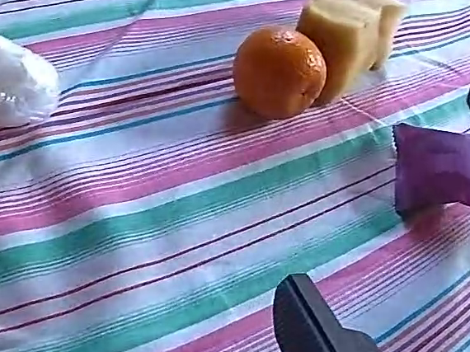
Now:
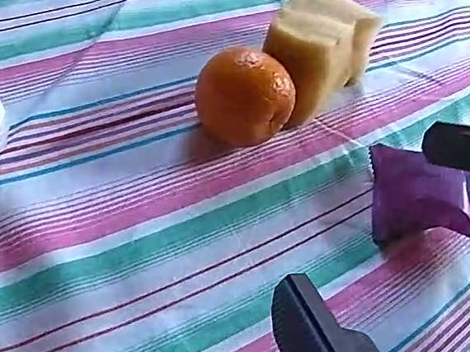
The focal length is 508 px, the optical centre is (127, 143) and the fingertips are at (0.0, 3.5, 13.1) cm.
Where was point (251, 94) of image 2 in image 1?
[286, 69]
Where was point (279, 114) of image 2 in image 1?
[311, 88]
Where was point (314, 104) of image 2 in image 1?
[342, 84]
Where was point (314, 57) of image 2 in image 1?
[344, 39]
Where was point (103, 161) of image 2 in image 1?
[147, 126]
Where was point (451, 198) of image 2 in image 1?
[469, 174]
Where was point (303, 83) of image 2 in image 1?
[333, 63]
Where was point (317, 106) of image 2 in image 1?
[345, 86]
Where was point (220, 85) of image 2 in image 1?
[257, 60]
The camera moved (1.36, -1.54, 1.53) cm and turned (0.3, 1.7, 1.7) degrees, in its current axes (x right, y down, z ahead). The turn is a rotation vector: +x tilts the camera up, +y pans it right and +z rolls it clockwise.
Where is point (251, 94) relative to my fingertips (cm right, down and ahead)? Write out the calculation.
Same point in image 1: (286, 69)
Lens distortion: too large to triangulate
Depth ~ 22.9 cm
Right of the camera = (x - centre x) * depth / focal length = (251 - 127) * 22.9 / 508 = 5.6 cm
Down from the camera = (y - centre y) * depth / focal length = (94 - 143) * 22.9 / 508 = -2.2 cm
Offset = (right, down, depth) - fingertips = (5.6, -2.2, 22.9) - (0.0, 3.5, 13.1) = (5.6, -5.7, 9.8) cm
Between the fingers? no
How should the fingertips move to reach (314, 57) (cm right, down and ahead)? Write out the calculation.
Same point in image 1: (344, 39)
Lens distortion: too large to triangulate
Depth ~ 23.9 cm
Right of the camera ~ 9.3 cm
Down from the camera ~ -4.3 cm
Offset = (right, down, depth) - fingertips = (9.3, -4.3, 23.9) - (0.0, 3.5, 13.1) = (9.3, -7.8, 10.8) cm
Between the fingers? no
